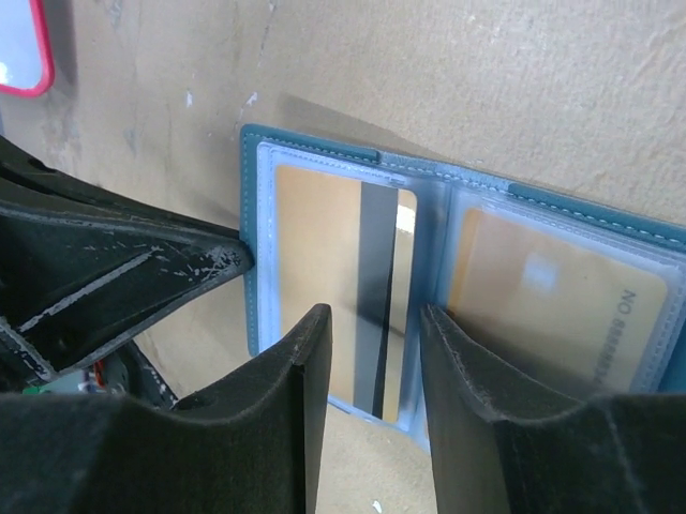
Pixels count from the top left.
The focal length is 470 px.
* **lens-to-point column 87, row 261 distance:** 17.0 cm
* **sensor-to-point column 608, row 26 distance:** 9.7 cm
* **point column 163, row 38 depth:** 23.8 cm
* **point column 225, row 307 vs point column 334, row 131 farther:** point column 225, row 307
